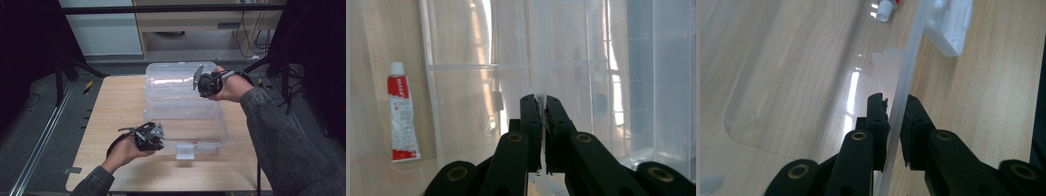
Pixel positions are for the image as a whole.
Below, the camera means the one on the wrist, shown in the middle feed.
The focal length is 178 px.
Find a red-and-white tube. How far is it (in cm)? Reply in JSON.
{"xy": [401, 118], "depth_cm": 23.3}
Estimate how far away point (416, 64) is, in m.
0.245
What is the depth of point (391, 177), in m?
0.238
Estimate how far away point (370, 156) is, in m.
0.232
